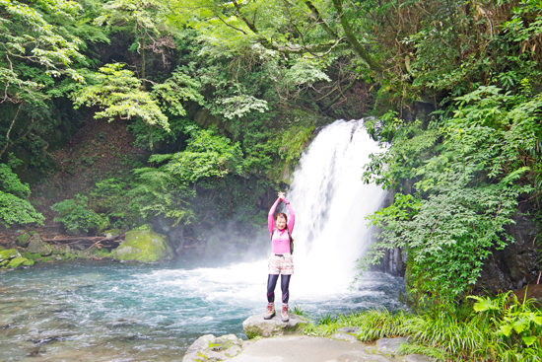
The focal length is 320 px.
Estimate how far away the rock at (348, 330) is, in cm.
466.4
